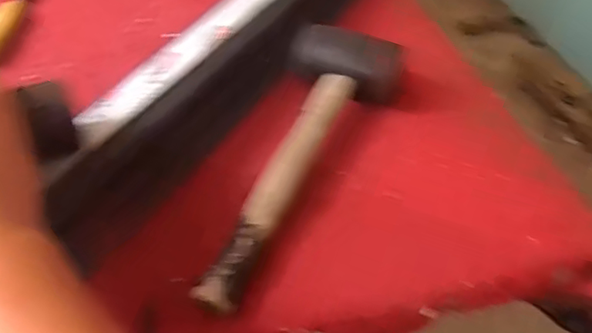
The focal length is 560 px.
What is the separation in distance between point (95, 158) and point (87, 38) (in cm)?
26.6

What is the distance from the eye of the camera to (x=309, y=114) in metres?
0.50

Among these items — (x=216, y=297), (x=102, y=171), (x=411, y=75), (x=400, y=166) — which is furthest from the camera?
(x=411, y=75)

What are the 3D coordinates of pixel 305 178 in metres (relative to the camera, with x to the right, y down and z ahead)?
(0.008, 0.010, 0.482)

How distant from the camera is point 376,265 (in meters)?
0.43

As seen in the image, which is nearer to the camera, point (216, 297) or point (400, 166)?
point (216, 297)

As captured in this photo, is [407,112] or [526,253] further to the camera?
[407,112]

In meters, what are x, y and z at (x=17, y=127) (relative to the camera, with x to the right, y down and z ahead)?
(-0.173, -0.024, 0.350)

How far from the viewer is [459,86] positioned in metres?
0.57

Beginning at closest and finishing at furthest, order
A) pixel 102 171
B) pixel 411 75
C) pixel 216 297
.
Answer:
1. pixel 216 297
2. pixel 102 171
3. pixel 411 75

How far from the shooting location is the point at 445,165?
503 mm

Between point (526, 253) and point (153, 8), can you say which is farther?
point (153, 8)

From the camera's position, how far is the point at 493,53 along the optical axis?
2.17 m

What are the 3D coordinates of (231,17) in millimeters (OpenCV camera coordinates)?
(-63, -147, 554)

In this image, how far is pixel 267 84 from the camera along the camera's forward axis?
57.6 centimetres

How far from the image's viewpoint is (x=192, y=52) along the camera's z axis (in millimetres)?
516

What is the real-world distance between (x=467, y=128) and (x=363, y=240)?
0.17 m

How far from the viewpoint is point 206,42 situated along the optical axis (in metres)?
0.53

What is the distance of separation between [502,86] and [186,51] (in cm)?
187.7

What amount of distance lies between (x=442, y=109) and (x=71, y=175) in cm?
34.6

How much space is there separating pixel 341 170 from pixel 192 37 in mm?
188

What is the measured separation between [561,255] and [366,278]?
0.16m

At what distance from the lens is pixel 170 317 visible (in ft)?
1.29
